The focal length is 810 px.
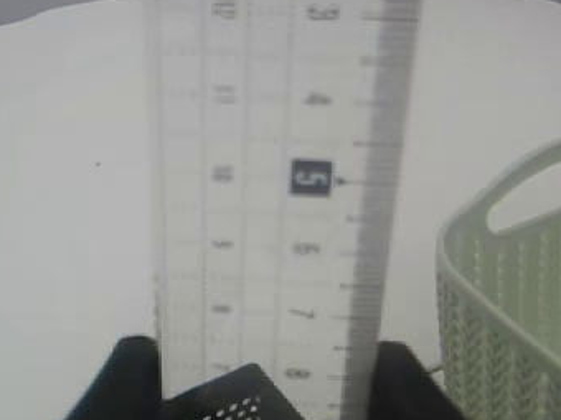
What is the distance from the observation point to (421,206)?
43.3 cm

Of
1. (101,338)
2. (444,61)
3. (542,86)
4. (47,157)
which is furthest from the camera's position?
(444,61)

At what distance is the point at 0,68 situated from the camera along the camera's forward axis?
637 millimetres

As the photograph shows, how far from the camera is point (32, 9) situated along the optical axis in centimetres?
84.8

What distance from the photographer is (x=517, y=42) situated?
0.65 m

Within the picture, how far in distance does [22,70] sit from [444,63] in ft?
1.08

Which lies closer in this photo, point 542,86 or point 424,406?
point 424,406

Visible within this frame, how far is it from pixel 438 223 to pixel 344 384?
1.049 feet

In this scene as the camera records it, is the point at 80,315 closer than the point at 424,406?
No

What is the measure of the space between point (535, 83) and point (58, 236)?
1.137ft

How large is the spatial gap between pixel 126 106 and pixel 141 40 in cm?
14.5

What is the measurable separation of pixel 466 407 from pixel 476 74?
1.268ft

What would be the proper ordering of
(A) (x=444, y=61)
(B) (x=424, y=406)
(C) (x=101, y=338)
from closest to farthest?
(B) (x=424, y=406), (C) (x=101, y=338), (A) (x=444, y=61)

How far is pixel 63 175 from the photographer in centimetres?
47.7

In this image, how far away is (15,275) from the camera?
15.29 inches

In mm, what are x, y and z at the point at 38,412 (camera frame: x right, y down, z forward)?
(-92, 77, 309)

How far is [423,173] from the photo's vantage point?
46.5 cm

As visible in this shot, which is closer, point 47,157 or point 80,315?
point 80,315

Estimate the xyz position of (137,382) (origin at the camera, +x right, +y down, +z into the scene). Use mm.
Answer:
(-18, 22, 102)

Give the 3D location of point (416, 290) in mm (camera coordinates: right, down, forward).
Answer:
(61, 36, 370)

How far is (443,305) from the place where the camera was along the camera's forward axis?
0.813 ft

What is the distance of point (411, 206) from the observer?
43.3 cm

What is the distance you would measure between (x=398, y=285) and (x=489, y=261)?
10.2 centimetres
